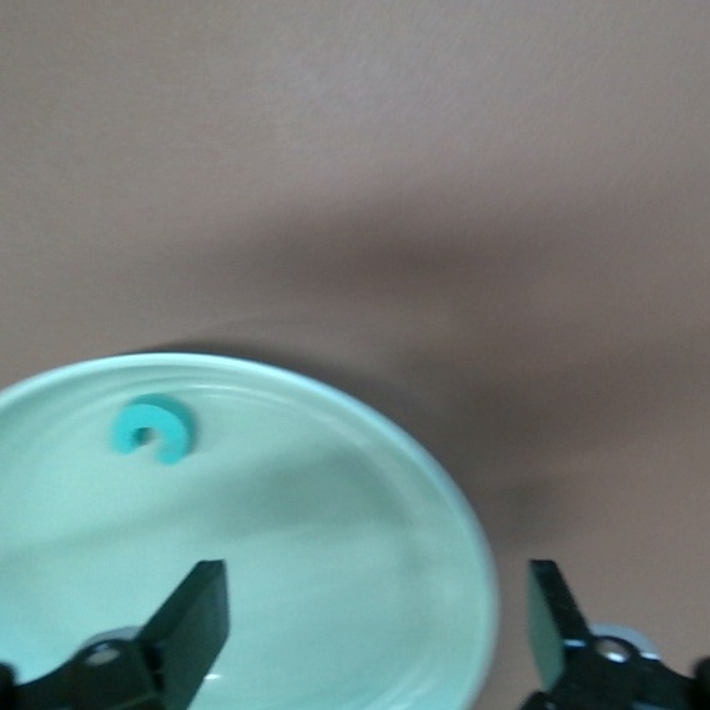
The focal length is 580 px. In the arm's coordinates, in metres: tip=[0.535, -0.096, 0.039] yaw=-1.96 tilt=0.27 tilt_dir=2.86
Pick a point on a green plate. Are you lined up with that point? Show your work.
Green plate: at (348, 540)
Where the gripper would land: (381, 498)
Offset right in the image: about -0.013 m
Offset up in the image: about -0.018 m
Image right, in the arm's axes = (cos(yaw), sin(yaw)) = (cos(-1.96), sin(-1.96)) = (-0.379, -0.925)
Image up, in the arm's axes = (-sin(yaw), cos(yaw)) = (0.925, -0.379)
Move = offset right * image right + offset up * image up = -0.013 * (-0.379, -0.925) + (-0.018) * (0.925, -0.379) = (-0.012, 0.019) m
New position = tip + move = (0.535, -0.096) + (-0.012, 0.019) = (0.523, -0.077) m
Length of the move = sqrt((-0.012)^2 + 0.019^2) = 0.022 m
Lined up (within 0.02 m)? 0.022 >= 0.02, so no
